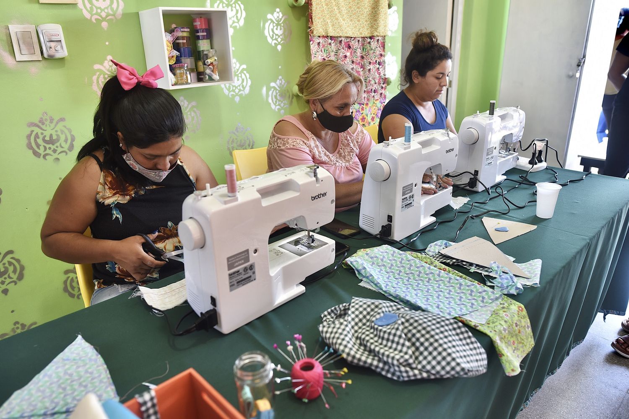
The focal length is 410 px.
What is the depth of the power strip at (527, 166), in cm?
214.8
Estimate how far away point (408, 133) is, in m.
1.393
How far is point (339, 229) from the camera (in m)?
1.541
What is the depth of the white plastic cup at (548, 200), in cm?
159.1
